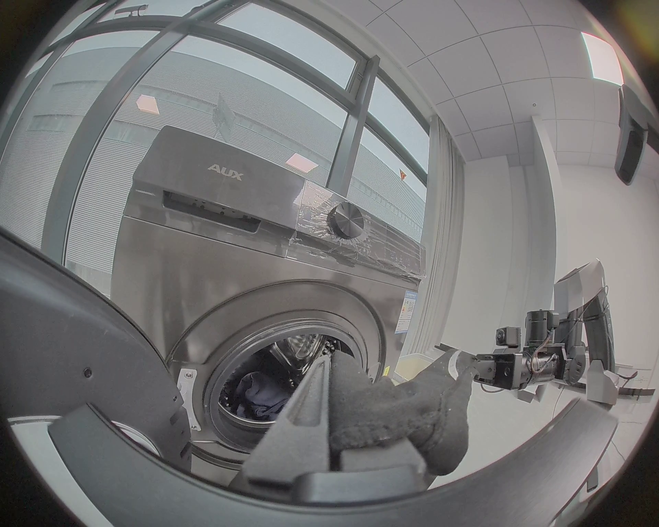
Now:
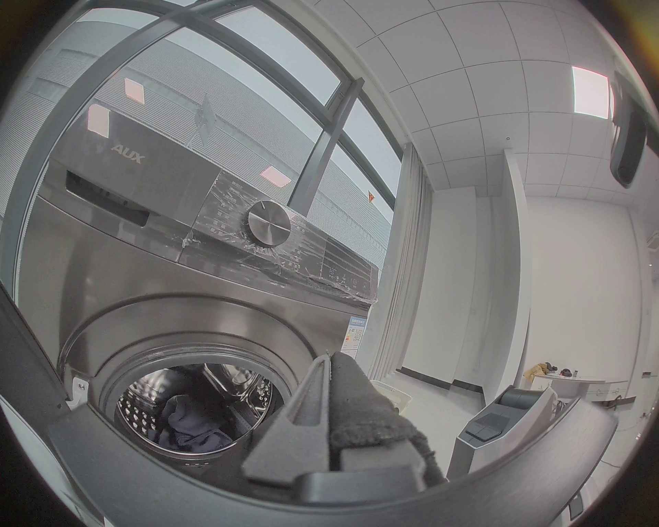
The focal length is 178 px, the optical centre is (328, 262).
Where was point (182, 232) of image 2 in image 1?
[287, 233]
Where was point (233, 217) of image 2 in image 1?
[322, 217]
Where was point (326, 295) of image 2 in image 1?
[389, 273]
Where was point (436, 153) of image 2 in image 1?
[463, 123]
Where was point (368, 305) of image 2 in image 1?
[418, 280]
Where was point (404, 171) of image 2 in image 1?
[433, 145]
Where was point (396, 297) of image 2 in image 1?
[435, 274]
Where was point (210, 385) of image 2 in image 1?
[277, 361]
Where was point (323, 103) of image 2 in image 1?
[343, 86]
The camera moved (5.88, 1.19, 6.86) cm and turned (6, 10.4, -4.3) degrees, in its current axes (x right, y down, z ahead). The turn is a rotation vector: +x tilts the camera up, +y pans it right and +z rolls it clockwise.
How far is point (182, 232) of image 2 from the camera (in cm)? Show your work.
In image 1: (287, 233)
Lens distortion: too large to triangulate
Estimated depth ≈ 15.2 cm
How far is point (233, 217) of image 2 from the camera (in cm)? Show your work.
In image 1: (322, 217)
Lens distortion: too large to triangulate
Estimated depth ≈ 19.0 cm
